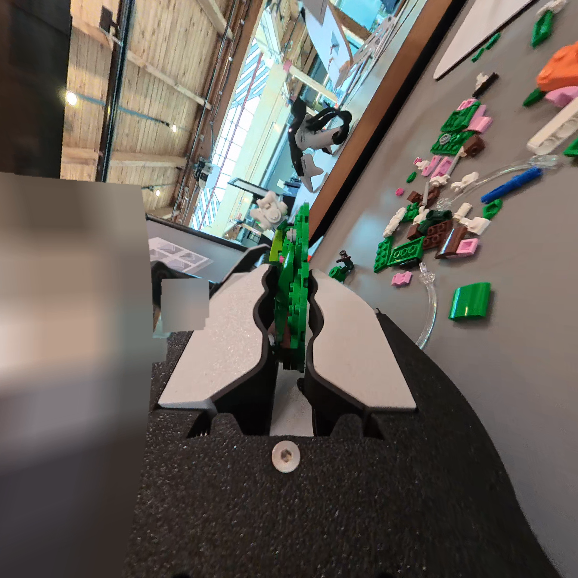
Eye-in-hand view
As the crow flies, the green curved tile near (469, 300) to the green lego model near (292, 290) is eighty millimetres.
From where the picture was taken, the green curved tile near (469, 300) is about one hundred nine millimetres away.
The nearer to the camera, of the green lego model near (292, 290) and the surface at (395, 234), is the green lego model near (292, 290).
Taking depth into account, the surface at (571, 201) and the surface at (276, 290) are one hundred twenty-five millimetres apart.
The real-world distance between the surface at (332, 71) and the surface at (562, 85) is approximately nine hundred sixty-five millimetres.
